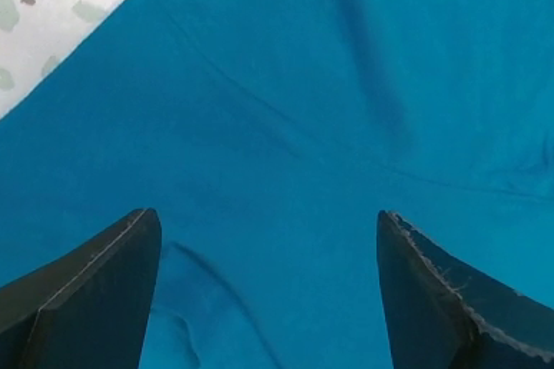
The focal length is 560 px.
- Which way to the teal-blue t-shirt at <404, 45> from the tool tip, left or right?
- right
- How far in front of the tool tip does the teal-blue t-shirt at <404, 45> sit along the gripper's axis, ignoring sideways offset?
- 104 mm
